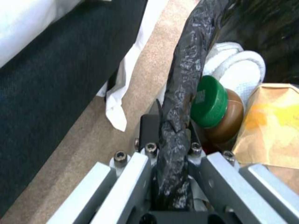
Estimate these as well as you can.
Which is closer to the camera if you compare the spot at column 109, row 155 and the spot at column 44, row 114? spot at column 44, row 114
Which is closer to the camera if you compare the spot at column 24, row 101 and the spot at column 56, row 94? spot at column 24, row 101
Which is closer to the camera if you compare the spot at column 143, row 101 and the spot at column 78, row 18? spot at column 78, row 18
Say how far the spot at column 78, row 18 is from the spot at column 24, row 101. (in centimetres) 7.0
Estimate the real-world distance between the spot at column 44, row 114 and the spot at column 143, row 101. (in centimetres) 38.0
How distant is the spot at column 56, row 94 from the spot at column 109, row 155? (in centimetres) 29.1
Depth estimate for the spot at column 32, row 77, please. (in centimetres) 11.8
